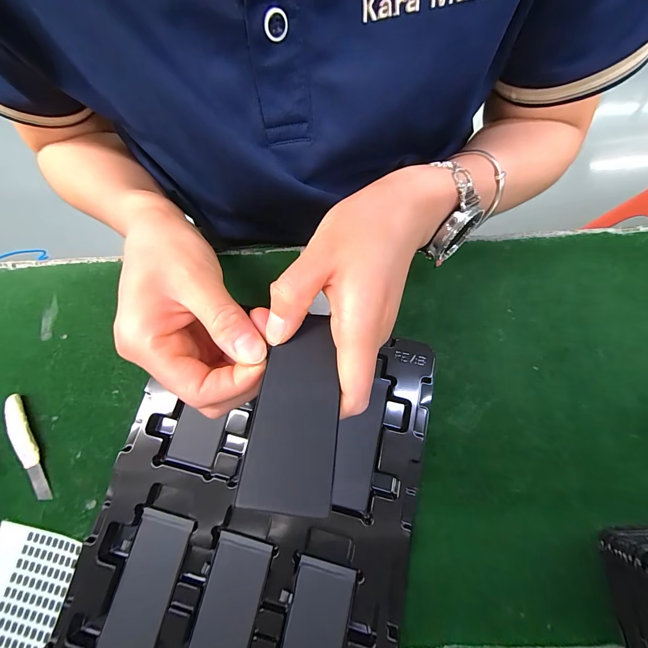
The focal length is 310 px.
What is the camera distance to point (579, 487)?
0.223 meters

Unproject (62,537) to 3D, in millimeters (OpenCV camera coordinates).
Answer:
(-188, 153, 222)

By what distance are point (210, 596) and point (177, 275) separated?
0.210 metres

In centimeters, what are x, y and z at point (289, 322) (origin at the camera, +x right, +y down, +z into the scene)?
(-1.7, -0.1, 15.2)

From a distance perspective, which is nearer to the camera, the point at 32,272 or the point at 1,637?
the point at 1,637

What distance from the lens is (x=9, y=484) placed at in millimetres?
236

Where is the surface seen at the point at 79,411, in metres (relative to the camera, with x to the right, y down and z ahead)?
(-0.197, 0.071, 0.249)

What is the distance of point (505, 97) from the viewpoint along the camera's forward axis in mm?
245

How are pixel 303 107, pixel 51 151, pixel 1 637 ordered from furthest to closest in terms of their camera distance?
1. pixel 51 151
2. pixel 1 637
3. pixel 303 107

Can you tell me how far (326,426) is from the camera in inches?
5.32

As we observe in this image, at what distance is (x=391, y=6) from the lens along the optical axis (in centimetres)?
15.0

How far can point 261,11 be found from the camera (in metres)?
0.141

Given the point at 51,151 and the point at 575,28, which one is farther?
the point at 51,151

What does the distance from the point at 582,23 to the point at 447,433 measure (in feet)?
0.891

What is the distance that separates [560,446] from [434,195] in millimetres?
208

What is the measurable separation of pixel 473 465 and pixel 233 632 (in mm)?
195

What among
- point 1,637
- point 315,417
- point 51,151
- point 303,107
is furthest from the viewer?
point 51,151

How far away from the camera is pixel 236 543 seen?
0.213m

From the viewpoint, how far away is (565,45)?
191 millimetres

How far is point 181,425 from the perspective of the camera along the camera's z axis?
0.785 ft

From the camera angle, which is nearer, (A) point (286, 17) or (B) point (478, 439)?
(A) point (286, 17)

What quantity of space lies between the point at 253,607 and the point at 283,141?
0.297 meters

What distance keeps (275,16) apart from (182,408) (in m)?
0.246
